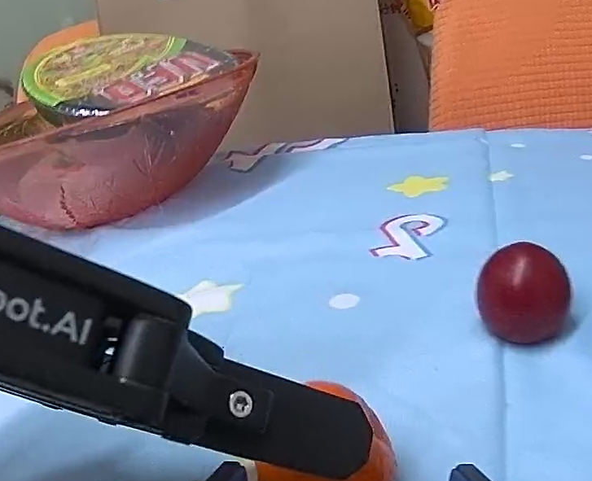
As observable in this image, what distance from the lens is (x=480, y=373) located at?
0.20 m

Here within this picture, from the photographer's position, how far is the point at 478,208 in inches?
13.09

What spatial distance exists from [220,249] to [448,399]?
0.18 m

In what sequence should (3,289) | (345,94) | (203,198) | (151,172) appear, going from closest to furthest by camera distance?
(3,289) → (151,172) → (203,198) → (345,94)

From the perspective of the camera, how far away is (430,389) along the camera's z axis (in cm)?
20.3

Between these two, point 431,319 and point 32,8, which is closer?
point 431,319

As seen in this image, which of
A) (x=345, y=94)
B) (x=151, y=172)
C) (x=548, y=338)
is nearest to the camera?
(x=548, y=338)

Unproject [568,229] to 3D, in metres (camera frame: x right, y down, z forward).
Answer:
(0.140, -0.009, 0.293)

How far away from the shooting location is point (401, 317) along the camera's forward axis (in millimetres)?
247

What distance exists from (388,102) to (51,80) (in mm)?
544

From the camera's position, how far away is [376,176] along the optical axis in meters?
0.41

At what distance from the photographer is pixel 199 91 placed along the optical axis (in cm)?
35.6

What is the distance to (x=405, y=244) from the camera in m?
0.31

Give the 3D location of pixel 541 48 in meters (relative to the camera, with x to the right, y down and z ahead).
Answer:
(0.228, -0.190, 0.529)

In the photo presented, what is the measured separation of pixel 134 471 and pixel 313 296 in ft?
0.39

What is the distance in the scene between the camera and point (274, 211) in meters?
0.38

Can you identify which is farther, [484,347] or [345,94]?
[345,94]

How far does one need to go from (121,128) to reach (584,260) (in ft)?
0.84

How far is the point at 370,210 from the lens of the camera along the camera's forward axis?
0.36 metres

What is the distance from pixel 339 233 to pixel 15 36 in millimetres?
1205

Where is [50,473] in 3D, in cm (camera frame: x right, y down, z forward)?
(-9.1, 8.1, 19.6)

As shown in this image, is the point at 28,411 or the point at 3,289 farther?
the point at 28,411

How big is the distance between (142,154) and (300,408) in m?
0.28
